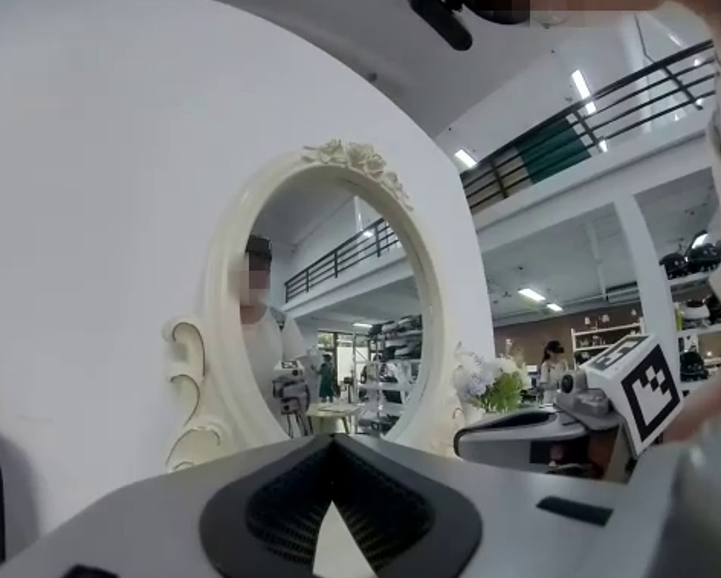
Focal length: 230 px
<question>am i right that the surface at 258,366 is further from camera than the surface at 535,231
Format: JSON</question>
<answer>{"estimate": false}</answer>
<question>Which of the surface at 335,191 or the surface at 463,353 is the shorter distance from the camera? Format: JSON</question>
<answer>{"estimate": "surface at 335,191"}</answer>
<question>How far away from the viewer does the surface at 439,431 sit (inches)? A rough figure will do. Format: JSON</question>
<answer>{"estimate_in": 19}</answer>
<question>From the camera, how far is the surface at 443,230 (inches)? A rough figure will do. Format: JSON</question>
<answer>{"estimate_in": 30}</answer>
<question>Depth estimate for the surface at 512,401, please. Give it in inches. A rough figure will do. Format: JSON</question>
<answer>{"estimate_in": 21}</answer>
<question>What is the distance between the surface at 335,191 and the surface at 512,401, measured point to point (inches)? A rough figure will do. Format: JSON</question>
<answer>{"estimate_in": 27}</answer>
